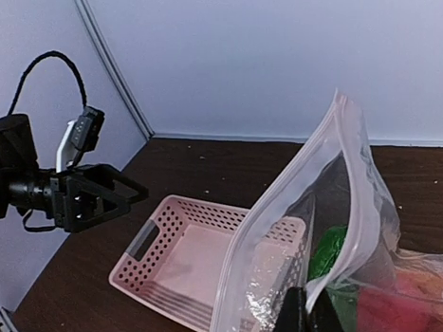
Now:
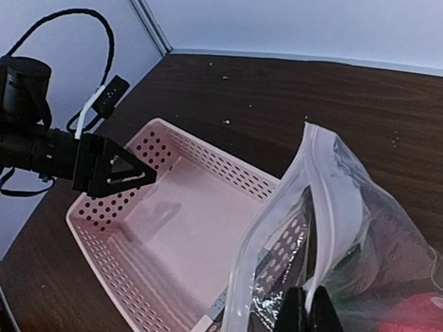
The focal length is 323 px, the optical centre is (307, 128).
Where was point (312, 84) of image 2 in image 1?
[268, 160]
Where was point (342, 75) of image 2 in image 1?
[290, 151]
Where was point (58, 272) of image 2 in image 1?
[77, 313]
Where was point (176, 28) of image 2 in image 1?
[158, 116]
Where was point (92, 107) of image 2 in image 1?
moved
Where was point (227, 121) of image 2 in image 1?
[206, 191]
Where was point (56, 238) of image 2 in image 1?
[72, 287]
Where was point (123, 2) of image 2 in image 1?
[112, 93]
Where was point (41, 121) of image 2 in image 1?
moved
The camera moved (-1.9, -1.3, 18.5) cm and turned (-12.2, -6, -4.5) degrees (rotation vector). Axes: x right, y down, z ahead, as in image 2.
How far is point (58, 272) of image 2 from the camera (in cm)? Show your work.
In image 1: (77, 313)
Lens distortion: too large to triangulate
Depth by eye ≈ 38.8 cm
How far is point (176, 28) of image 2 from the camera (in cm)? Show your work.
In image 1: (158, 116)
Lens distortion: too large to triangulate
Depth by eye ≈ 75.2 cm
